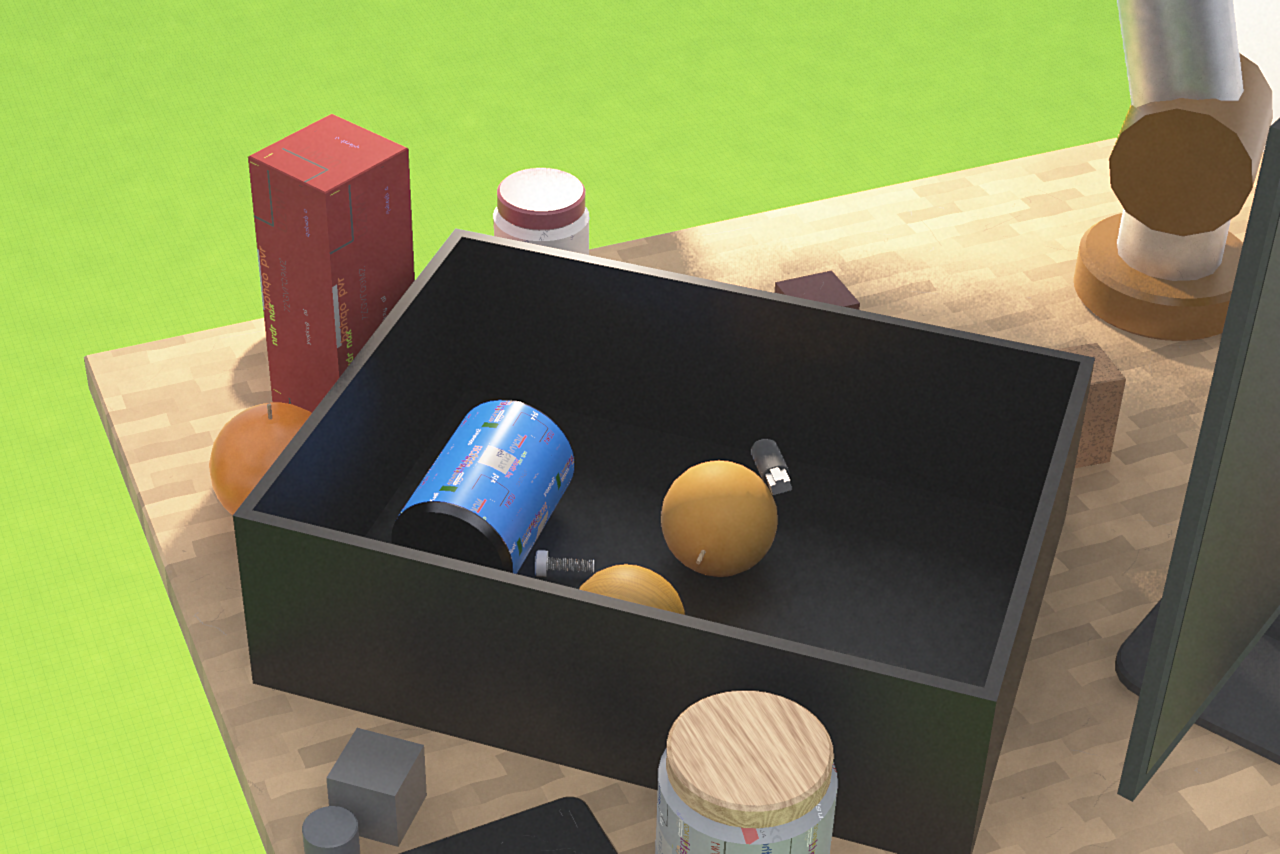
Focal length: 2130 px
Please determine how far apart the cube at [379, 784] and the plug at [771, 466] are.
[A] 0.31 meters [B] 0.08 meters [C] 0.16 meters

[A] 0.31 meters

What is the distance between the camera and the plug at [771, 466]?
[A] 0.45 meters [B] 0.75 meters [C] 1.23 meters

[C] 1.23 meters

The jar at [746, 779] and the cylinder at [331, 831]: distance?
[A] 0.91 meters [B] 0.22 meters [C] 1.82 meters [D] 0.45 meters

[B] 0.22 meters

How far off is the spot at [335, 826] from the spot at [791, 163]?
[A] 1.42 meters [B] 2.33 meters

[B] 2.33 meters

Which is farther away in this picture, the cube at [379, 784] or the spot at [273, 153]?
[A] the spot at [273, 153] [B] the cube at [379, 784]

[A] the spot at [273, 153]

What's the straight distance from the spot at [467, 350] over to the spot at [706, 446]?
[A] 0.17 meters [B] 0.09 meters

[A] 0.17 meters

Looking at this photo, is the cylinder at [331, 831] farther from the camera than the spot at [75, 821]?
[A] Yes [B] No

[B] No

For this image, determine the depth of the spot at [706, 446].
[A] 0.76 meters [B] 1.35 meters [C] 0.43 meters

[B] 1.35 meters

